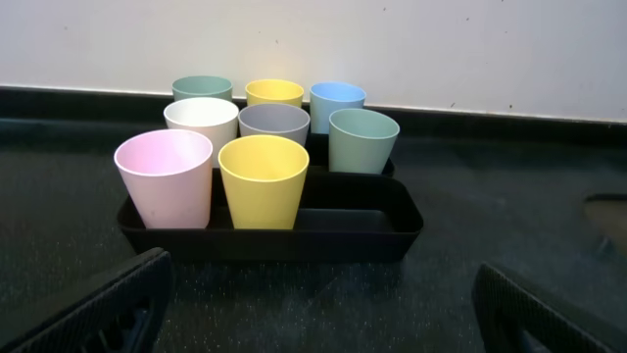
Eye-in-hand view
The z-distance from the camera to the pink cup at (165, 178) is 24.9cm.
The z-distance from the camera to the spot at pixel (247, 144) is 30.6cm.
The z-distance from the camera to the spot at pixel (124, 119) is 52.1cm.
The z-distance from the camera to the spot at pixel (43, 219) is 32.0cm.
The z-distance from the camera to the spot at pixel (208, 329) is 23.8cm.
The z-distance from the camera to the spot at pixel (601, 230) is 37.8cm.
